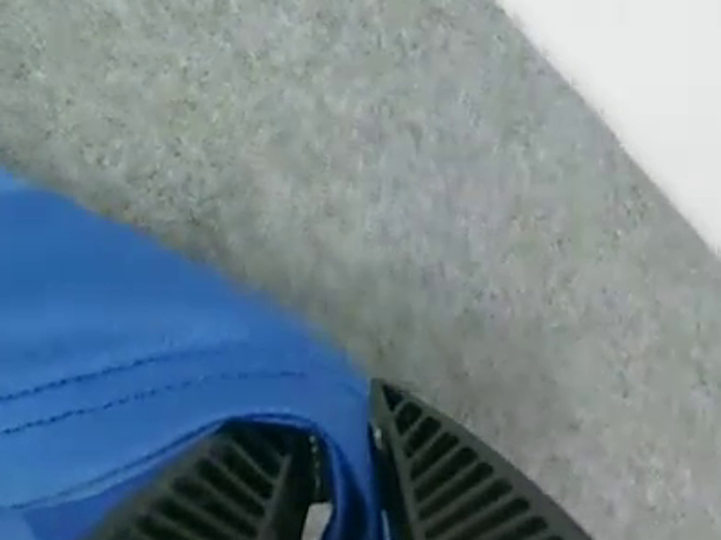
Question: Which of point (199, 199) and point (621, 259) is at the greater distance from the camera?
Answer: point (621, 259)

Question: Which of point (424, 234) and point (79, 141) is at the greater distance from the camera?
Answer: point (424, 234)

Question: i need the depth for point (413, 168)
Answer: 403 millimeters

